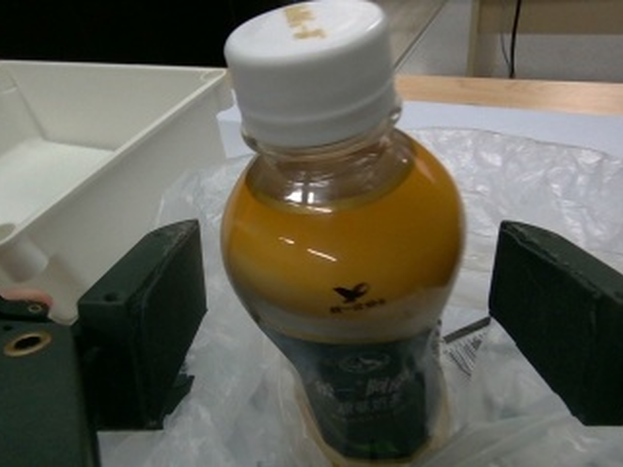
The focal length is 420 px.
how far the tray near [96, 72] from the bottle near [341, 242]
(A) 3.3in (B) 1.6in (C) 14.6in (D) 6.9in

C

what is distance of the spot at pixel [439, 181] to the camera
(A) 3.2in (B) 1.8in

A

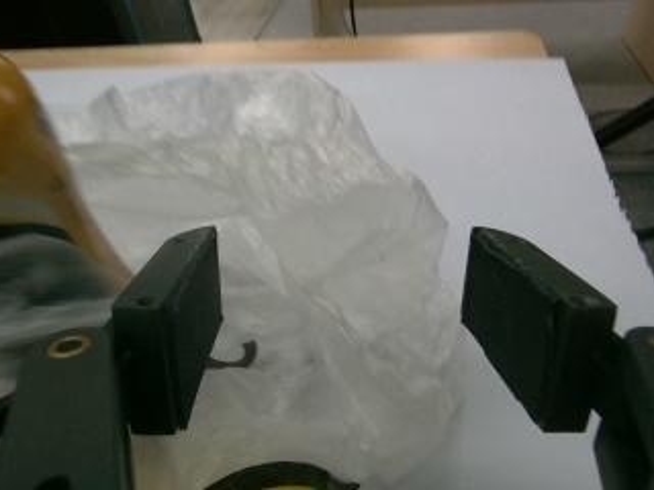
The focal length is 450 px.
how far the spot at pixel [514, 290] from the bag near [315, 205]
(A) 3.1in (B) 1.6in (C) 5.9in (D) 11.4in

C

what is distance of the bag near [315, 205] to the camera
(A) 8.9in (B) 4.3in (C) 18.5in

A

